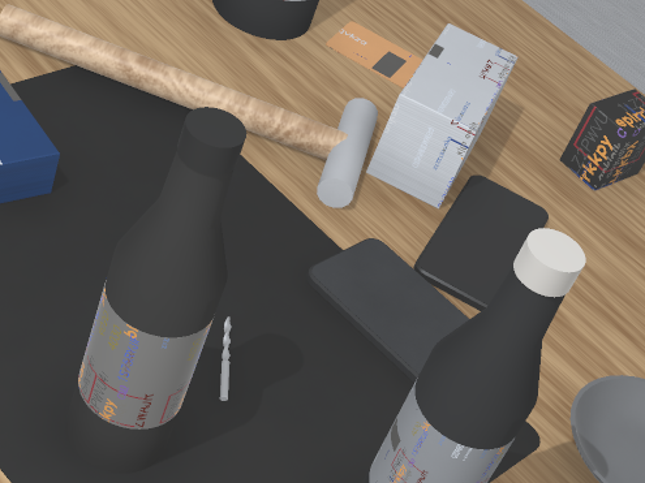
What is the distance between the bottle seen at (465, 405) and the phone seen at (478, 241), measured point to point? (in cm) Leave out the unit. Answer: 33.5
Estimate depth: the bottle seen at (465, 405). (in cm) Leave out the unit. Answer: 69.4
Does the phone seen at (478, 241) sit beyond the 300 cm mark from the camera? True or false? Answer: False.
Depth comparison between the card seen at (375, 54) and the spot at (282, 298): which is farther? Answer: card seen at (375, 54)
